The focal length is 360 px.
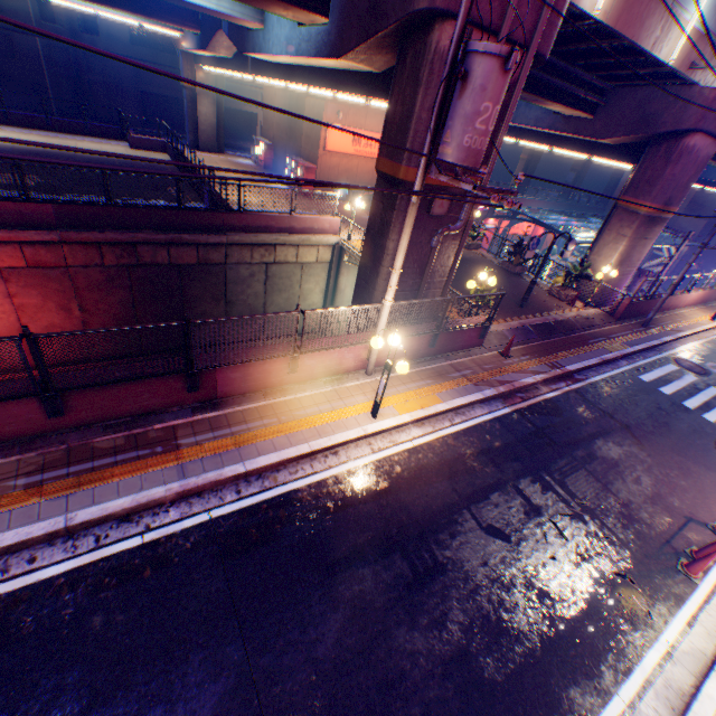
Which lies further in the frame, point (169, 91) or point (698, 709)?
point (169, 91)

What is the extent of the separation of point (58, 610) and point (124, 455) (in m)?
2.43

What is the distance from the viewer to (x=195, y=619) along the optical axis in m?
5.05

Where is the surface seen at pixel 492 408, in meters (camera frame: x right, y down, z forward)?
(3.90, 1.47, 10.35)

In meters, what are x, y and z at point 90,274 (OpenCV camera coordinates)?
(-11.01, -3.42, 14.71)

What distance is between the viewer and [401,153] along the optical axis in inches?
353

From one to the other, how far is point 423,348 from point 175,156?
25464 millimetres

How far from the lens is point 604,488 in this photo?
866cm

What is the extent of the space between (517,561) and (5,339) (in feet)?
30.5

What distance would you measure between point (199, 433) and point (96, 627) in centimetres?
332

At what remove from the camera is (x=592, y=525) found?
25.3 ft

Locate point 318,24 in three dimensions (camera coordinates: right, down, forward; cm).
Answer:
(-117, -984, 1055)

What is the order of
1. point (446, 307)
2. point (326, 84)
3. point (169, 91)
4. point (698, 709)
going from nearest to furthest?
point (698, 709)
point (446, 307)
point (326, 84)
point (169, 91)

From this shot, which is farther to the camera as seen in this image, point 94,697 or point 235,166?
point 235,166

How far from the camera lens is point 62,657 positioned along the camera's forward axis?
14.7 feet

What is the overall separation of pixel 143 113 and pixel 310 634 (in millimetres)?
48771

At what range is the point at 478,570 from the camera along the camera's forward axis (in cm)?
642

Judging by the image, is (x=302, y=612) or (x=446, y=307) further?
(x=446, y=307)

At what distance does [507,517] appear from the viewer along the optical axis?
745 cm

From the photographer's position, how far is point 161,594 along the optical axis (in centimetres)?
521

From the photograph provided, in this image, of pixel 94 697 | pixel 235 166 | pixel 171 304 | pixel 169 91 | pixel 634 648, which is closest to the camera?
pixel 94 697

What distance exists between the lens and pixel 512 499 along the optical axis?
7852 mm

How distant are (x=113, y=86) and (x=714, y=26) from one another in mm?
45359
